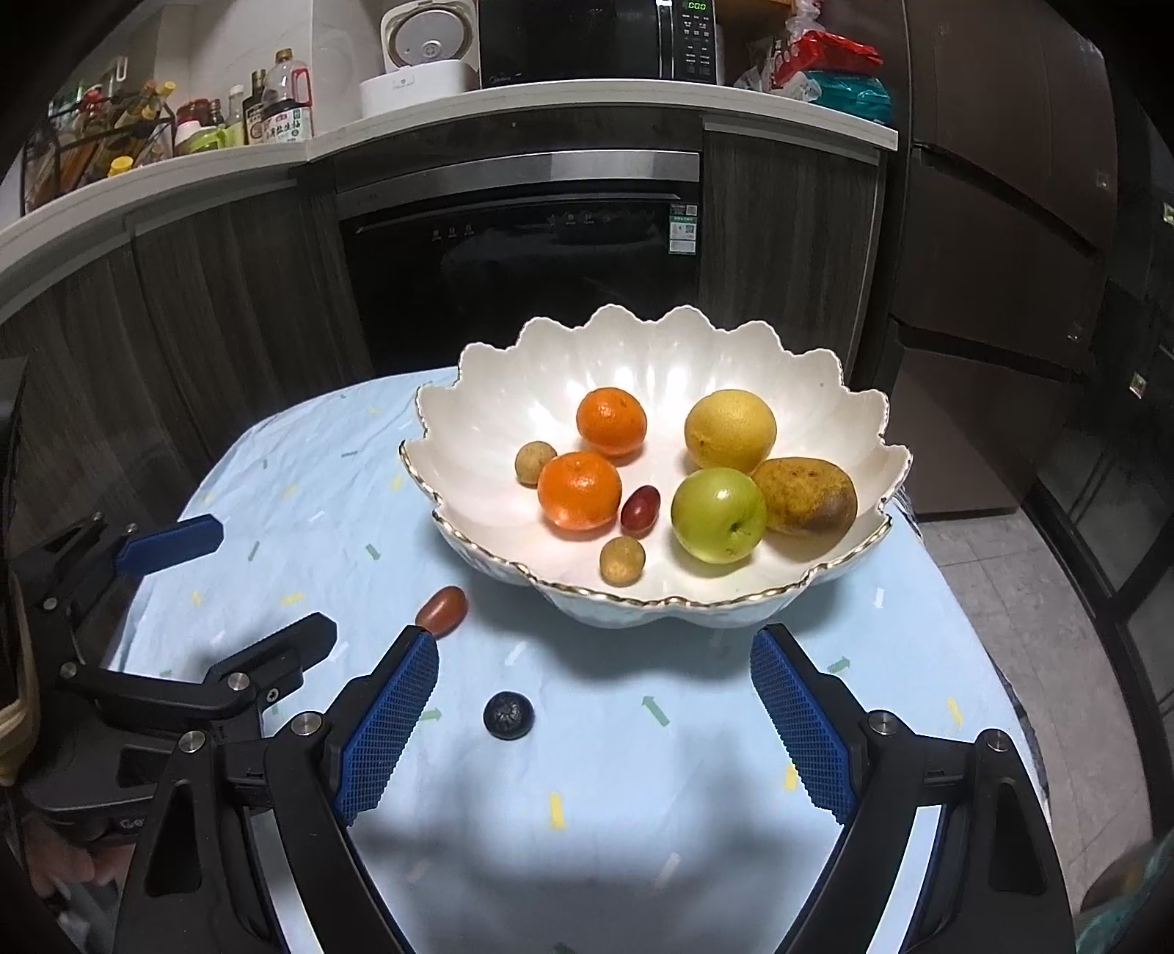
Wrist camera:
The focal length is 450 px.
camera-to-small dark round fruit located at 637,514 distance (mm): 240
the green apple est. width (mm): 47
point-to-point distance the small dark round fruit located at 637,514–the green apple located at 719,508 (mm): 49
